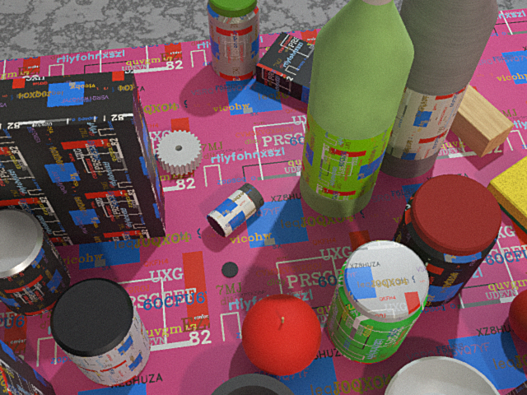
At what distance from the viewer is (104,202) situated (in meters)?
0.638

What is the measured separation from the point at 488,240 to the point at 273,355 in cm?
22.3

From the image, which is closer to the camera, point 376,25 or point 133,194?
point 376,25

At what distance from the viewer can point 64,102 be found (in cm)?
53.7

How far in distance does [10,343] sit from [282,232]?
31.5 centimetres

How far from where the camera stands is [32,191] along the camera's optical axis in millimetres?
606

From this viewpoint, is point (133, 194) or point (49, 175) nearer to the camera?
point (49, 175)

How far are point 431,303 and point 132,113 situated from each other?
365mm

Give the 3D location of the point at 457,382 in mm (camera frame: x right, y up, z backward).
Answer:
(193, -184, -620)

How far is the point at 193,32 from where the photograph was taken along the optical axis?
1851 millimetres

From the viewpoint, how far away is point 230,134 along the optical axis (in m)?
0.791

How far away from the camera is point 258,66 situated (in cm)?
80.8

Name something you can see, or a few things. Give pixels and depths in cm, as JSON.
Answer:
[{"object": "jar", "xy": [450, 231], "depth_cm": 56.5}, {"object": "can", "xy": [29, 265], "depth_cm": 58.2}]

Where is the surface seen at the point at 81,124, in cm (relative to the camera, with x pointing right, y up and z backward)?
(-15.4, 6.1, -52.6)

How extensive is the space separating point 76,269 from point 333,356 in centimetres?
29.6

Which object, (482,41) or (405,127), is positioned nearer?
(482,41)

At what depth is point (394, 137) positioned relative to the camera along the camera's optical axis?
0.699 metres

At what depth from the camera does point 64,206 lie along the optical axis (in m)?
0.637
